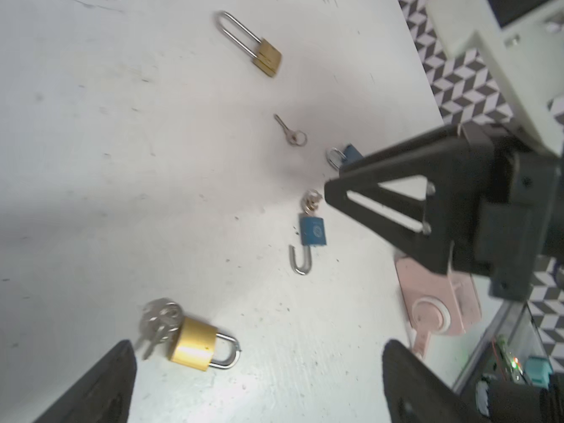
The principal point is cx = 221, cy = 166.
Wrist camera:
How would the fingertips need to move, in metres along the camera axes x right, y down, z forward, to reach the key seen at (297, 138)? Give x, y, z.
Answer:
(0.045, -0.104, 0.196)
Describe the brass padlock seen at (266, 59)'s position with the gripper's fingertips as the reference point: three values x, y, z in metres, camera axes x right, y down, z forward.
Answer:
(0.013, -0.176, 0.187)
